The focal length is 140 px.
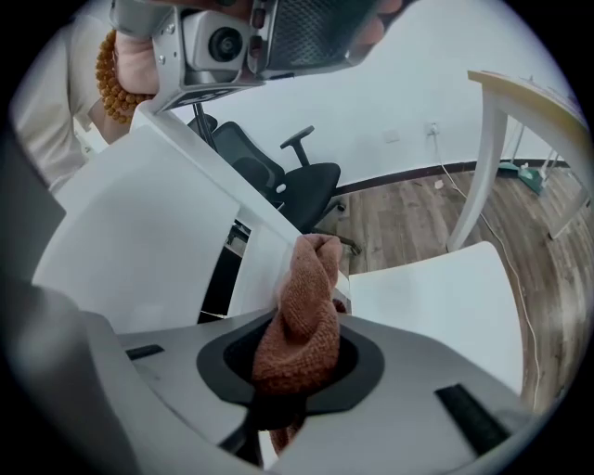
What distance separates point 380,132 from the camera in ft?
2.060

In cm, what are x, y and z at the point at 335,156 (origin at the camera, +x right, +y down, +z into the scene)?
(27.1, -54.2, 84.1)

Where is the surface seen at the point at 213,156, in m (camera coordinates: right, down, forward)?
(-0.066, -0.065, 0.094)

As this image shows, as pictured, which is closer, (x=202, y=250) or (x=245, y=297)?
(x=202, y=250)

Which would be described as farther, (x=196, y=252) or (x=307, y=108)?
(x=307, y=108)

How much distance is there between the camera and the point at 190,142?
78mm

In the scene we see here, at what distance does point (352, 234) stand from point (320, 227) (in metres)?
0.253

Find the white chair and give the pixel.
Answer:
[436,298]

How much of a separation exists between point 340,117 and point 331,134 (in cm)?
11.2

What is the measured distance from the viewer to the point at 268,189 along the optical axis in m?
0.885

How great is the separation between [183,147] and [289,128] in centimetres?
91.6

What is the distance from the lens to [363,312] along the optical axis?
28.6cm

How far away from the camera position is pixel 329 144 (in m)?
0.783

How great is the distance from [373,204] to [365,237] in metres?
0.272

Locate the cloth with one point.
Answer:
(302, 325)

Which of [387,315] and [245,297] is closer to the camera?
[245,297]

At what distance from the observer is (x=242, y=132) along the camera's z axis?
77.7 cm

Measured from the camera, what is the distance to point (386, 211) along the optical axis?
31.72 inches

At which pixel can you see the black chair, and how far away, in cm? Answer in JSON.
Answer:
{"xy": [298, 185], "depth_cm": 70.2}

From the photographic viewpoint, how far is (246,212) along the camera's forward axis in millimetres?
121
